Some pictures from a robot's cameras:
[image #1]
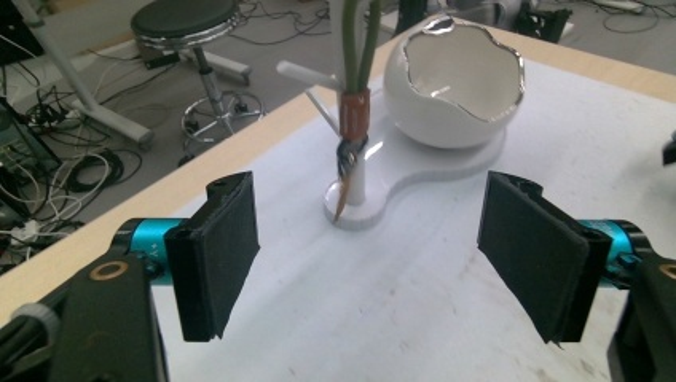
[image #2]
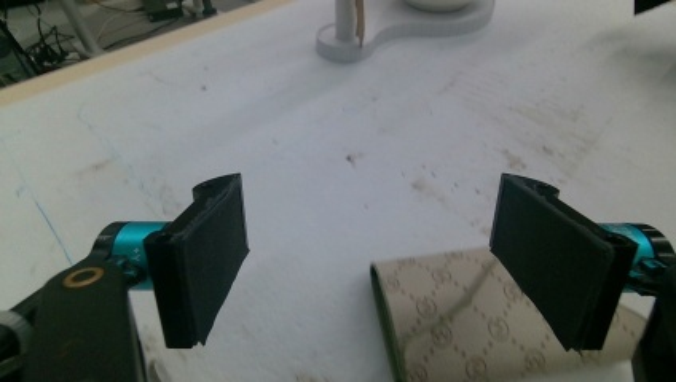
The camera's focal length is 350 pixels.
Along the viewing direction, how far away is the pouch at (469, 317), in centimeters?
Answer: 14 centimetres
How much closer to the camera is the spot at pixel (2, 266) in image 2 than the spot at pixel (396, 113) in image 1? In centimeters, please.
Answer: 14 centimetres
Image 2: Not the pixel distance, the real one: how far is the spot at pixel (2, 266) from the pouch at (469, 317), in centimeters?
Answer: 24 centimetres
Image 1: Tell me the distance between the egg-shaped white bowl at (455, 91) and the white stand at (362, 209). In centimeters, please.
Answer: 17 centimetres
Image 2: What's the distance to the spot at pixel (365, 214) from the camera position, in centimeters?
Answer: 21 centimetres
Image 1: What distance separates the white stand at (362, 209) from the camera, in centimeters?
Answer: 31 centimetres
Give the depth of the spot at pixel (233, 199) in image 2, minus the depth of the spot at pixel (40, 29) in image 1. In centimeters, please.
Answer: -118 centimetres
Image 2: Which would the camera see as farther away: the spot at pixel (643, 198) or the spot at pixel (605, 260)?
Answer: The spot at pixel (643, 198)
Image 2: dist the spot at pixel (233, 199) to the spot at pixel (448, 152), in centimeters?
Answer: 20 centimetres
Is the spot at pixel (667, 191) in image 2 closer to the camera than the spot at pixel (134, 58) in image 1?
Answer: Yes
